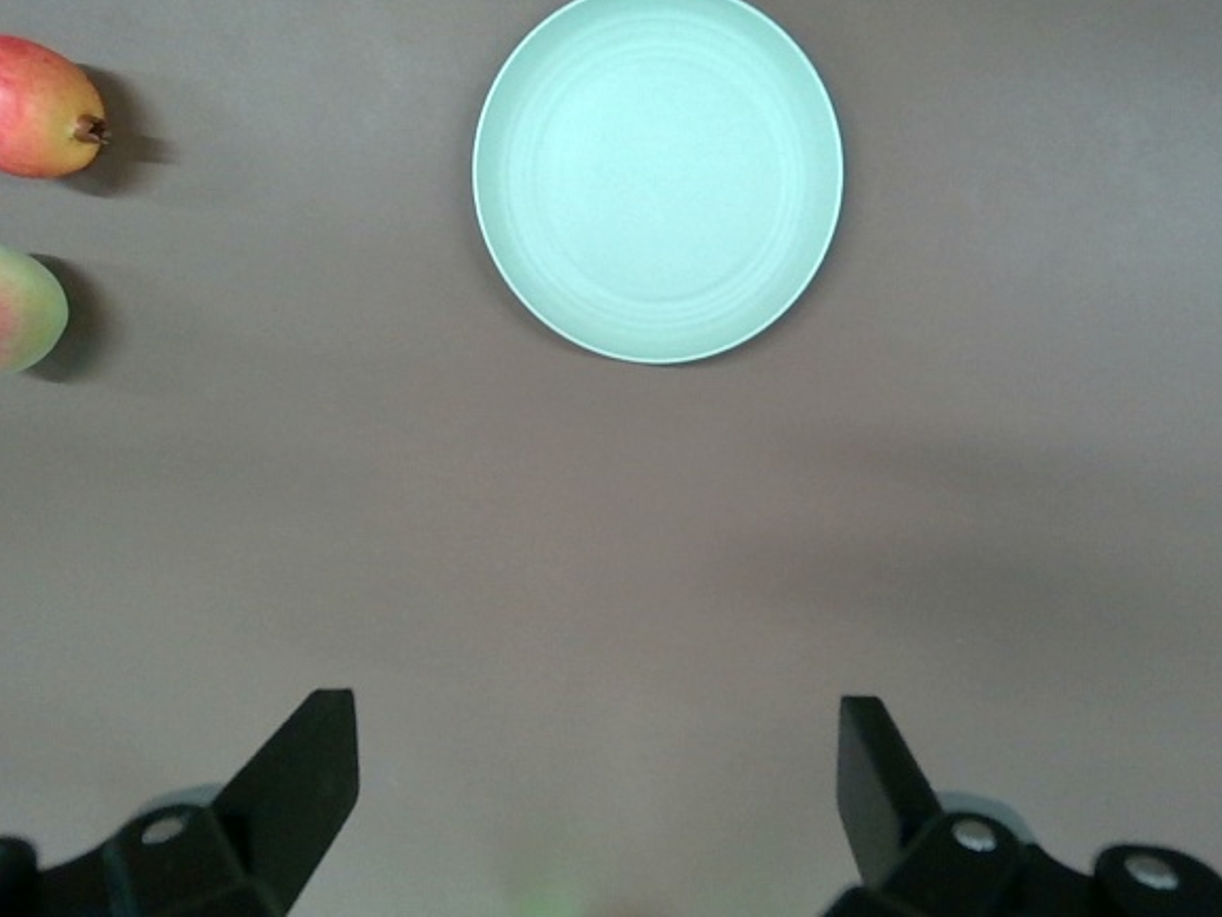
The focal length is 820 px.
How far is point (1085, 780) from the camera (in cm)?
60.7
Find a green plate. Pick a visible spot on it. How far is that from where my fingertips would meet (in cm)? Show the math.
Where the fingertips would meet: at (605, 710), depth ≈ 16.4 cm
Green plate: at (661, 145), depth ≈ 51.4 cm
Forward = object depth − fingertip depth = 51.4 − 16.4 = 35.0 cm
Right of the fingertips ≈ 1.2 cm
Down from the fingertips ≈ -22.7 cm
Distance = √(forward² + right² + down²) = √(35.0² + 1.2² + (-22.7)²) = 41.7 cm
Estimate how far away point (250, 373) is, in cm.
55.8
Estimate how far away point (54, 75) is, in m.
0.47
